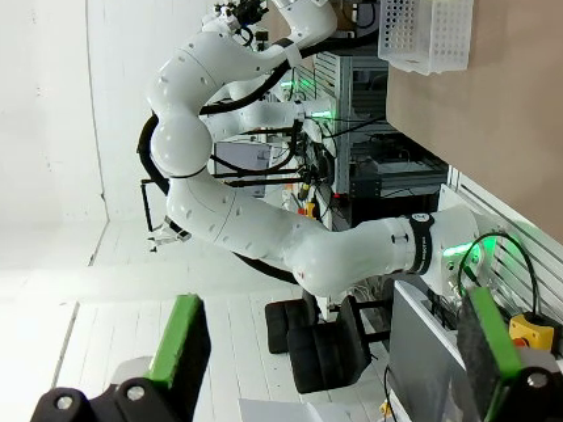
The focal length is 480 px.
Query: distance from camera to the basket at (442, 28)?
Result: Around 63.5 cm.
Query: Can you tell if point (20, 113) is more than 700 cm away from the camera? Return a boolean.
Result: false
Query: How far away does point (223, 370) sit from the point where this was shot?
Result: It's 335.3 cm away.
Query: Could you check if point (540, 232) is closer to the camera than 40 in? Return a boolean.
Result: true
